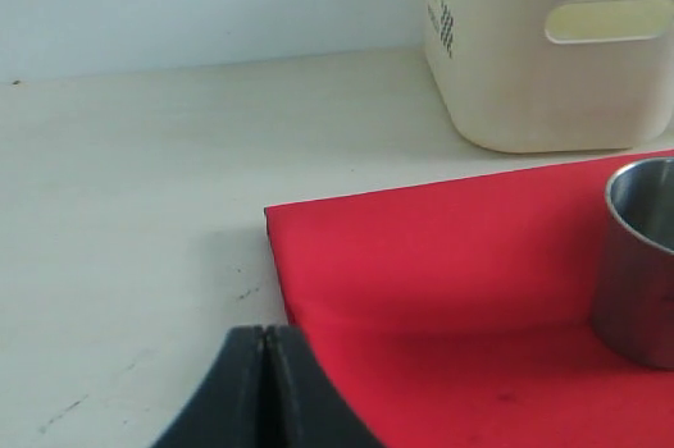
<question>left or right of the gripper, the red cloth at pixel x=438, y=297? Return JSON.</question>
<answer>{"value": "right"}</answer>
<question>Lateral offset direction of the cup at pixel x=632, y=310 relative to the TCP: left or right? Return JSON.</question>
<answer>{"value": "right"}</answer>
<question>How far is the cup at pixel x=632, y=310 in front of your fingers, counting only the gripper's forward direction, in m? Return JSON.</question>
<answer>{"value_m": 0.159}</answer>
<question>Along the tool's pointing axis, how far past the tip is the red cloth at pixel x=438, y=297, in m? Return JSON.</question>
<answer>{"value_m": 0.208}</answer>
